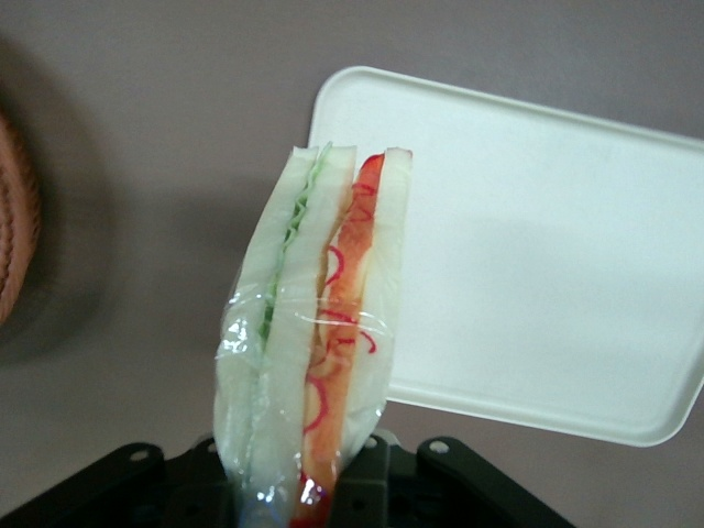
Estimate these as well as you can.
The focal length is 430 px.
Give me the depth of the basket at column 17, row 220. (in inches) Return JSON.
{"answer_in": 11.9}

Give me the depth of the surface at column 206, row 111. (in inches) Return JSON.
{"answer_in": 13.1}

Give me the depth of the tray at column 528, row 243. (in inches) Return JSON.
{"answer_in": 13.9}

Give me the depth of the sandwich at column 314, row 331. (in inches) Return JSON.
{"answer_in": 4.3}

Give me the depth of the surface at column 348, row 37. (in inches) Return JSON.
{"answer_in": 12.5}

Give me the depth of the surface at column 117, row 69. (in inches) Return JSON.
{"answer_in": 12.8}

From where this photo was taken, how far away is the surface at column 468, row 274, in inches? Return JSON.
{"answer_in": 14.2}

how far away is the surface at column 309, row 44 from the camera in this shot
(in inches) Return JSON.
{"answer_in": 12.5}

